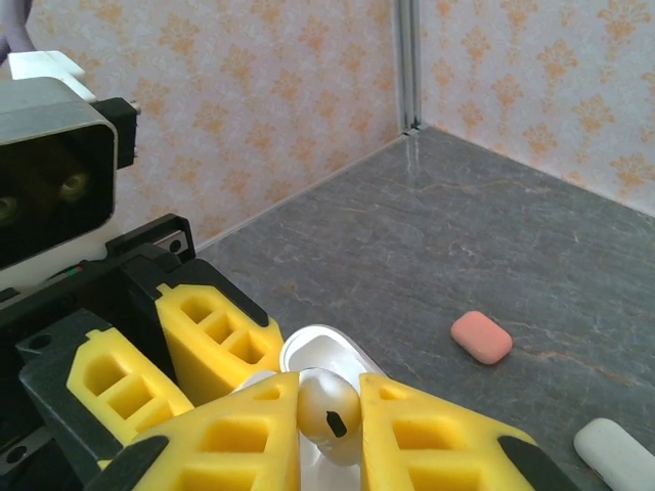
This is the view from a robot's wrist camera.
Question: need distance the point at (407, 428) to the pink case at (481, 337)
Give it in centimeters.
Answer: 38.8 centimeters.

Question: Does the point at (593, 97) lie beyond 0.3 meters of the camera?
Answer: Yes.

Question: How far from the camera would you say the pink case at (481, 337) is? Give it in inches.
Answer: 16.7 inches.

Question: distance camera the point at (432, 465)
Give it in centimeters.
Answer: 5.7 centimeters.

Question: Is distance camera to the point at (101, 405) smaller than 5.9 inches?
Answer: Yes.

